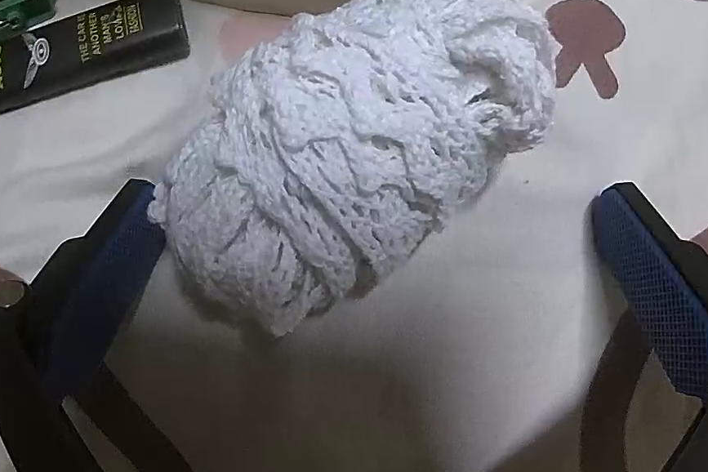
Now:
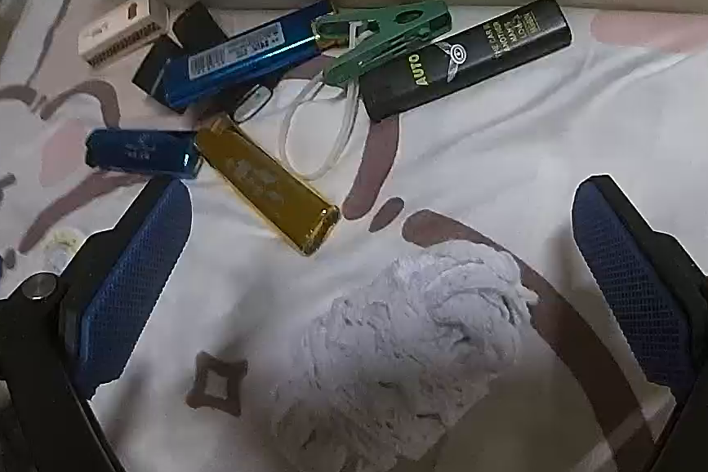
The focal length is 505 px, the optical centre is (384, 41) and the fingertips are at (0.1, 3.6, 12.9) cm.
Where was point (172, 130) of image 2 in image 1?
out of view
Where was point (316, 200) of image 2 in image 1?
out of view
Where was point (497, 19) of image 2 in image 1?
[96, 9]
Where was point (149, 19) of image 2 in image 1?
out of view
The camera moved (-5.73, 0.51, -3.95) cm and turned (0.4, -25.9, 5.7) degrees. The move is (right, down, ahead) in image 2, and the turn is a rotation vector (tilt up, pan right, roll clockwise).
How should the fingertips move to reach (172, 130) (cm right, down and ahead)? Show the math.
Same point in image 1: out of view, so can't triangulate
Depth ≈ 22.3 cm
Right of the camera ≈ -10.1 cm
Down from the camera ≈ 4.2 cm
From the fingertips = (right, down, depth) − fingertips = (-10.1, 4.2, 22.3) − (0.1, 3.6, 12.9) = (-10.2, 0.6, 9.4) cm
Between the fingers? no
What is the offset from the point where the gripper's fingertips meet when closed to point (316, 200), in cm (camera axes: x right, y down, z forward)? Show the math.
Same point in image 1: out of view, so can't triangulate
Depth ≈ 16.5 cm
Right of the camera ≈ -2.3 cm
Down from the camera ≈ 5.4 cm
From the fingertips = (right, down, depth) − fingertips = (-2.3, 5.4, 16.5) − (0.1, 3.6, 12.9) = (-2.4, 1.8, 3.6) cm
Between the fingers? no
